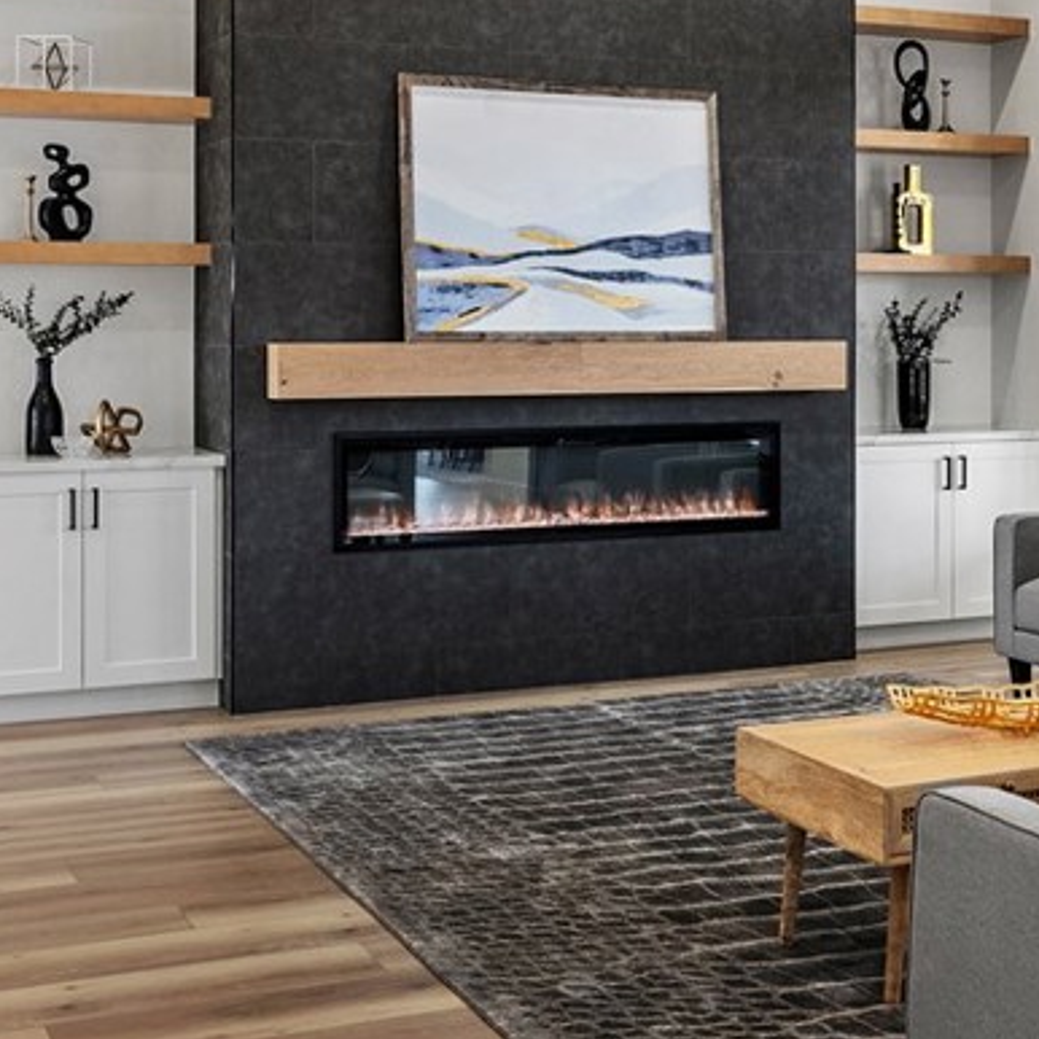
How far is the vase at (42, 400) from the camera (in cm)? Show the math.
Endpoints: (44, 355), (44, 458)
Real span ≈ 31.3 cm
Span in the image = 458 − 355 = 103 px
Focal length ≈ 1840 px
Depth = focal length × real span / span in the image = 1840 × 31.3 / 103 = 559.1 cm
